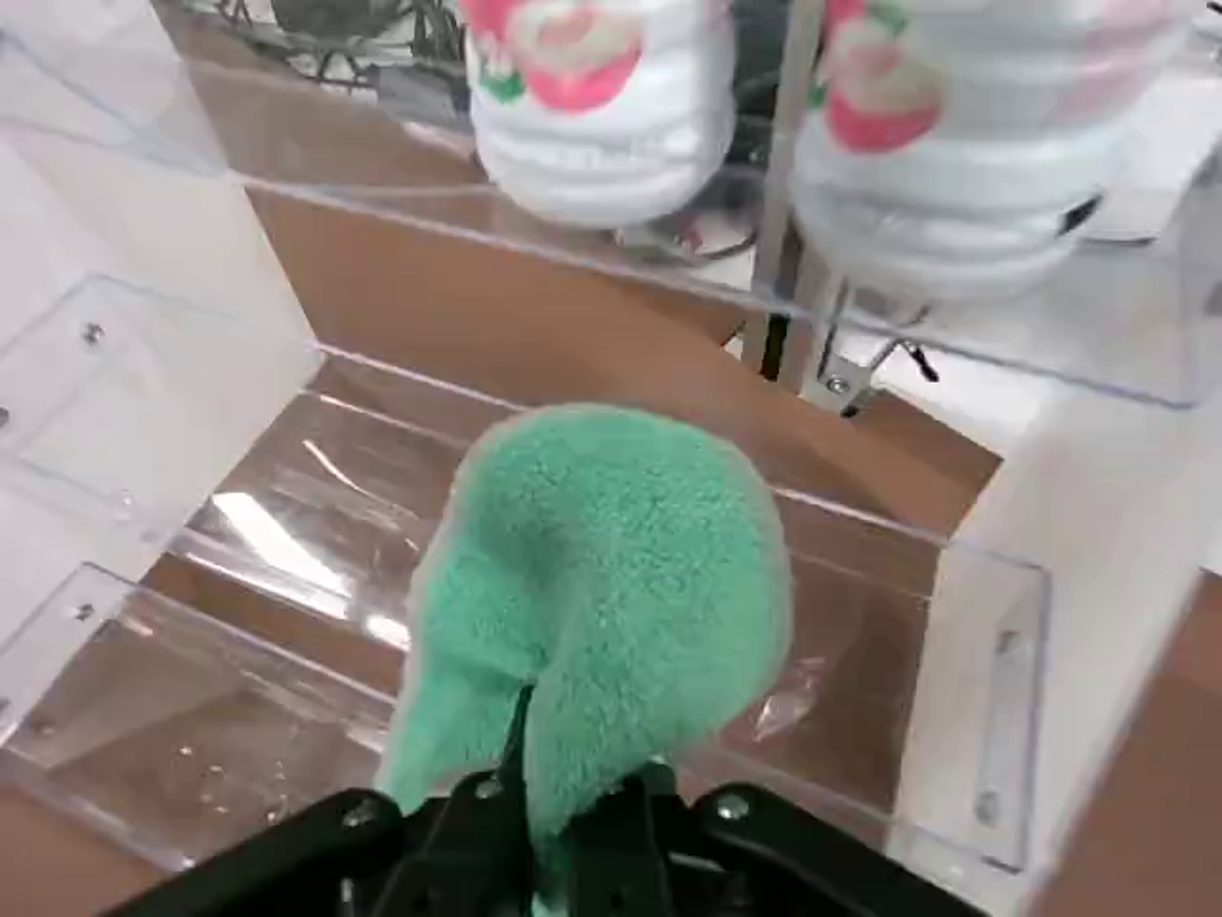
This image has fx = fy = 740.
[request] What's the grasp width for the fluffy teal-green terry cloth?
[reply] 6.9 centimeters
[request] how far is it the bottle at (600,96) to the fluffy teal-green terry cloth at (604,568)
[reply] 9.0 centimeters
